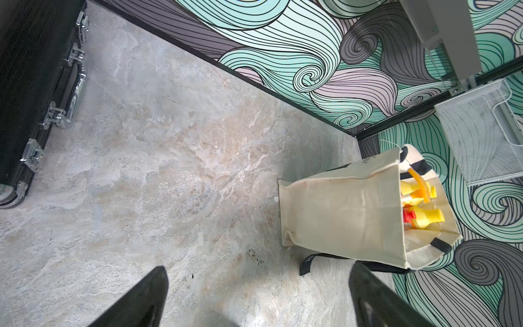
[INFO] camera depth of the cream shopping bag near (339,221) (centimeters): 32.9
[INFO] required lateral move for the cream shopping bag: right
